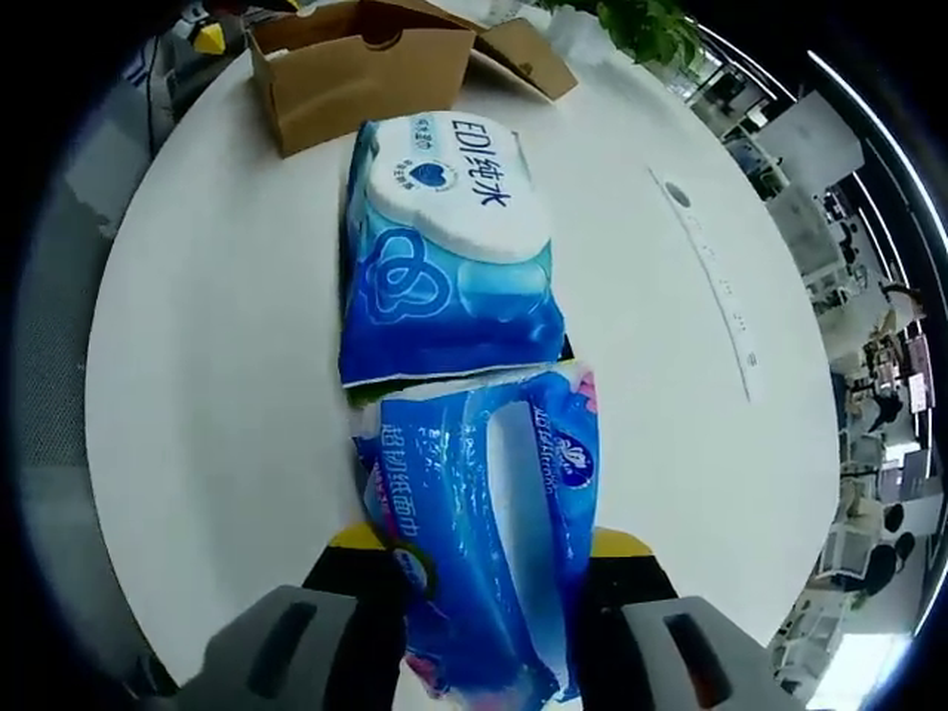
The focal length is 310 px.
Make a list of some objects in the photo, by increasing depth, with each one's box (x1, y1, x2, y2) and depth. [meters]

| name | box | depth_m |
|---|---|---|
| blue wet wipes pack | [356, 363, 598, 711] | 0.075 |
| blue wet wipes pack | [339, 111, 564, 387] | 0.095 |

